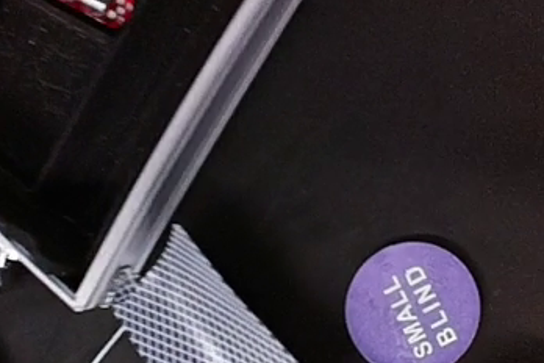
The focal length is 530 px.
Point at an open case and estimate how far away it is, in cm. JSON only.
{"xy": [57, 75], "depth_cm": 22.6}
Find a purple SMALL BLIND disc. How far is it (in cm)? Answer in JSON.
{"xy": [413, 310], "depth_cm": 17.3}
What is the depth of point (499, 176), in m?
0.168
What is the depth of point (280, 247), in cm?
19.3
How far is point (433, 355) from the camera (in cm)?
17.0
